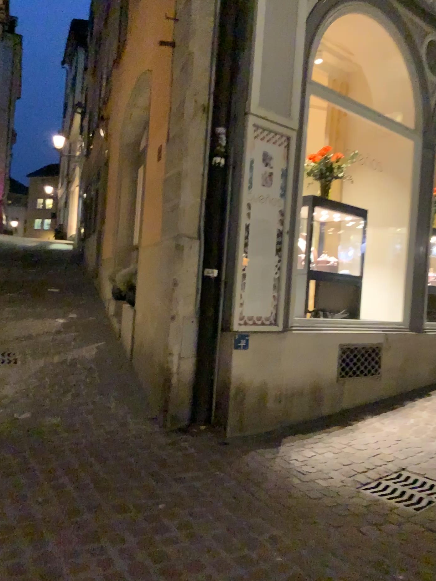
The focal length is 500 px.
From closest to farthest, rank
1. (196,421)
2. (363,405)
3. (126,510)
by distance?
(126,510), (196,421), (363,405)

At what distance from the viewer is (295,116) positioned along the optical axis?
396cm

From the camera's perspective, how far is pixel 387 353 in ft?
16.4

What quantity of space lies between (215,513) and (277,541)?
13.6 inches

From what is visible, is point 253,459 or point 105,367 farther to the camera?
point 105,367

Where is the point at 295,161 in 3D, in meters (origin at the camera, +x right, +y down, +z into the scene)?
(0.62, -1.03, 3.97)

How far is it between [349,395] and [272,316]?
4.30 ft

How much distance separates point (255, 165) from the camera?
382 centimetres

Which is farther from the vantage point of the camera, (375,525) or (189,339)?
(189,339)

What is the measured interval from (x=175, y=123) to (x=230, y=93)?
1.64ft

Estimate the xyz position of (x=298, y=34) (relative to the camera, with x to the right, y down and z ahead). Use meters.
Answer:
(0.64, -2.03, 3.94)

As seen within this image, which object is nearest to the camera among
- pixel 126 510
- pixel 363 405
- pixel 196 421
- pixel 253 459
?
pixel 126 510

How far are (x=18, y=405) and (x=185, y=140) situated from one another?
7.75 feet

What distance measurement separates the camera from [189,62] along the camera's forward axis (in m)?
3.81

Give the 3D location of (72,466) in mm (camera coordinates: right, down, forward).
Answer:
(-819, 990, 2834)

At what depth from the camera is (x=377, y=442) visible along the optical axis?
3755mm

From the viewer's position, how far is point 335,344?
4.53m

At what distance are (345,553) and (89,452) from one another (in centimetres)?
159

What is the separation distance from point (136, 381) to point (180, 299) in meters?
1.25

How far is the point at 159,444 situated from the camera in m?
3.29

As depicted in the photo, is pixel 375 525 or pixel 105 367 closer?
pixel 375 525

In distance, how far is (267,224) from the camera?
389 centimetres

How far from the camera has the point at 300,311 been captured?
4509 mm
